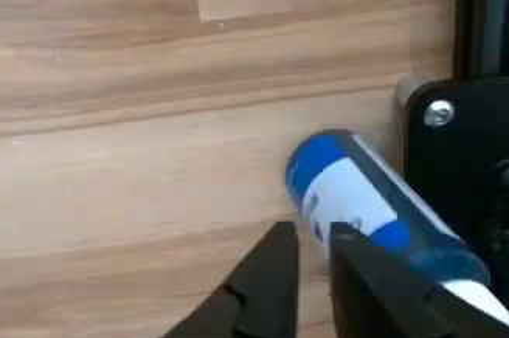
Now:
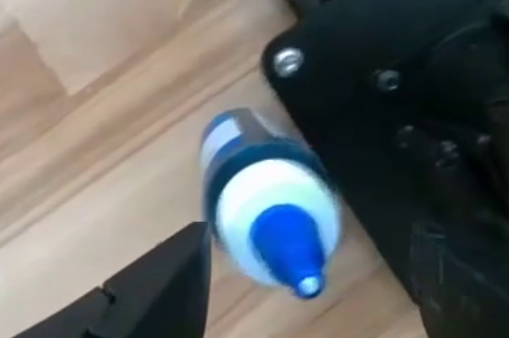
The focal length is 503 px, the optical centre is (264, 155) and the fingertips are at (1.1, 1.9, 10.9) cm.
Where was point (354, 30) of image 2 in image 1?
out of view
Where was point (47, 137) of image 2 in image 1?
[154, 48]
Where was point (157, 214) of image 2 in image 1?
[224, 174]
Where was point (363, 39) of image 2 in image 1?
out of view
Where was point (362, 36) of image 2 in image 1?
out of view
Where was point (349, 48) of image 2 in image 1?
[497, 129]
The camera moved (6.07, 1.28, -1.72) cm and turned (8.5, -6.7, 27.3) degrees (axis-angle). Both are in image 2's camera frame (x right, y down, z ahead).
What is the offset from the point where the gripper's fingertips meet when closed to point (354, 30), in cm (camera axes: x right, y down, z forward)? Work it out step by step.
In image 1: out of view, so can't triangulate
Depth by eye ≈ 17.7 cm
Right of the camera = (x - centre x) · depth / focal length = (354 - 264) · 17.7 / 503 = 3.2 cm
Down from the camera = (y - centre y) · depth / focal length = (30 - 155) · 17.7 / 503 = -4.4 cm
From the fingertips = (right, down, depth) - fingertips = (3.2, -4.4, 17.7) - (1.1, 1.9, 10.9) = (2.1, -6.3, 6.8) cm
Between the fingers? no
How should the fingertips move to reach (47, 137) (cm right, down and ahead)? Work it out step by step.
In image 1: (154, 48)
Lens distortion: small
With the camera's turn undone = (154, 48) rotated by (-8.5, 6.7, -27.3) degrees = (195, 169)
Disparity in x = 195 - 47 = 148 px
Pixels from centre = 195 - 264 = -69 px
Depth = (focal length · move right - pixels from centre · move ahead) / disparity = (503 · 6.07 - (-69) · (-1.72)) / 148 = (3053.21 - 118.68) / 148 = 2934.53 / 148 = 19.8 cm
Right of the camera = (x - centre x) · depth / focal length = (47 - 264) · 19.8 / 503 = -8.5 cm
Down from the camera = (y - centre y) · depth / focal length = (137 - 155) · 19.8 / 503 = -0.7 cm
From the fingertips = (right, down, depth) - fingertips = (-8.5, -0.7, 19.8) - (1.1, 1.9, 10.9) = (-9.6, -2.6, 8.9) cm
Between the fingers? no
